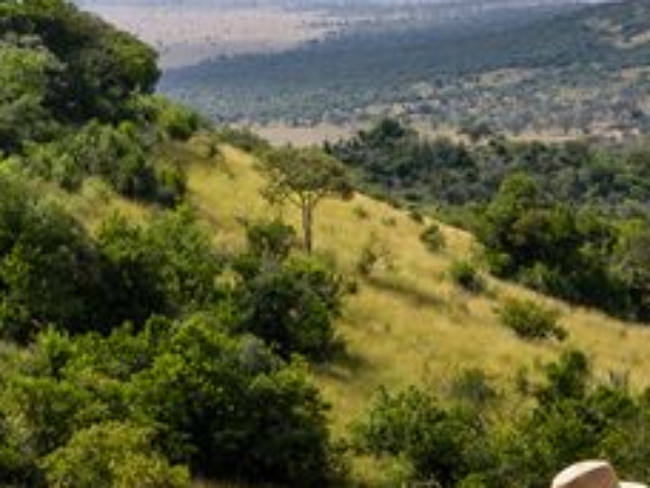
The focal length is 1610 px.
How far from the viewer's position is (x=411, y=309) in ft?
128

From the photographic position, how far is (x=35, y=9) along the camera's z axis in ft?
185

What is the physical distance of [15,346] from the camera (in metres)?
30.1

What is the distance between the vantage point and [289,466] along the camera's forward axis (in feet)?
81.8

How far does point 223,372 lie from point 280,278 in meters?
8.21

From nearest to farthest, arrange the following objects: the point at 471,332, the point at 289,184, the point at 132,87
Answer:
the point at 471,332
the point at 289,184
the point at 132,87

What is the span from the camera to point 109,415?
23.7 meters

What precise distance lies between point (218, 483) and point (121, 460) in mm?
5922

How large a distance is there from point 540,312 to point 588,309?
19.3 feet

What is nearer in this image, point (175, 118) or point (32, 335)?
point (32, 335)

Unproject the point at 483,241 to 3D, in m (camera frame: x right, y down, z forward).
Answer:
(4.87, -0.08, 49.40)

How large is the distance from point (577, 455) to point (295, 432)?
4.45 meters

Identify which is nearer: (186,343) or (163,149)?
(186,343)

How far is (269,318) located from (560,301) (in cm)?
1654

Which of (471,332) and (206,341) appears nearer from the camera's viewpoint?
(206,341)

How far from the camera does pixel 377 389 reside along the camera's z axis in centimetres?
3162

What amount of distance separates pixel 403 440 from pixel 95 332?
8157mm

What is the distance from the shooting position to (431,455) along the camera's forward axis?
965 inches

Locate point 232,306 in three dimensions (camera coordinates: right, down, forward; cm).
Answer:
(-179, 124, 3180)

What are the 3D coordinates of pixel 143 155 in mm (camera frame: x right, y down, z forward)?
(-4952, -2413, 45287)

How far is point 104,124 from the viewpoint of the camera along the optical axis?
4995 centimetres

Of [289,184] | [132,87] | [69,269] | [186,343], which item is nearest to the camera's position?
[186,343]

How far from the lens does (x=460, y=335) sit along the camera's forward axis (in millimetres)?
36966
